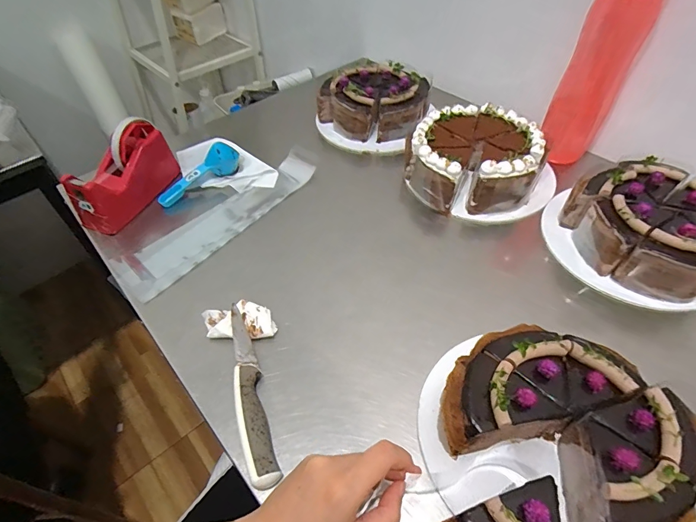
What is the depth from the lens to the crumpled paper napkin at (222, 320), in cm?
43.5
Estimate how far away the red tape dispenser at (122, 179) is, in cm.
55.5
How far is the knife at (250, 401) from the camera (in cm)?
38.1
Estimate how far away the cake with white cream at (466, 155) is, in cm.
55.3
